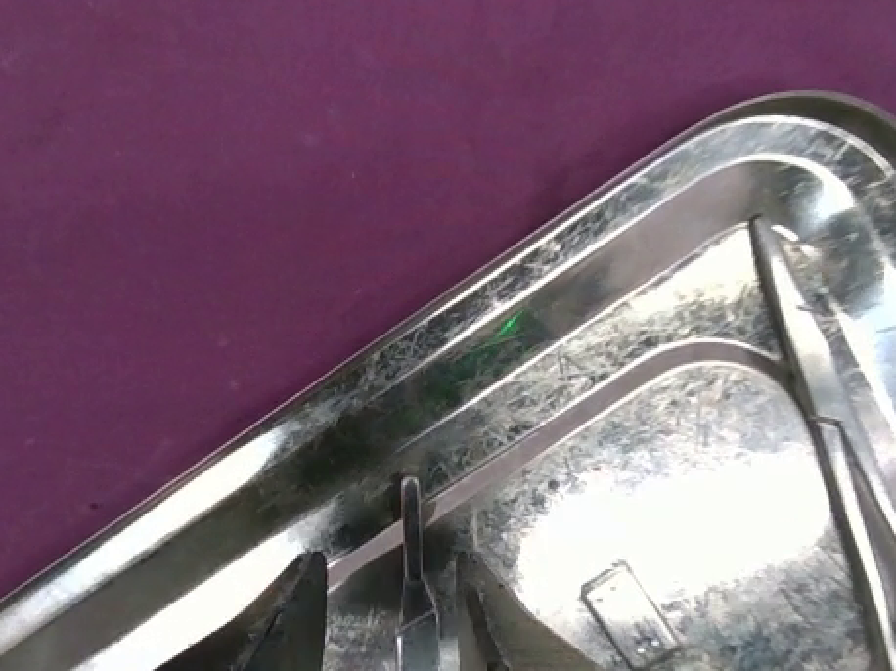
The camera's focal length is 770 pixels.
- What lateral correction lines the TCP up with the small shiny rectangular steel tray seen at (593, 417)? Reply in plain English.
- For the small shiny rectangular steel tray: 41 millimeters right.
- What lateral correction lines the TCP up with the scissors seen at (846, 452)? Reply in plain English.
- For the scissors seen at (846, 452): 96 millimeters right.
- how far forward along the approach axis is the small shiny rectangular steel tray relative to the finger tips
Reply in plain English.
- That'd be 28 millimeters.
- If the end effector travels 38 millimeters straight along where it's pointed, does it stop short of the scissors seen at (846, 452)?
- Nope
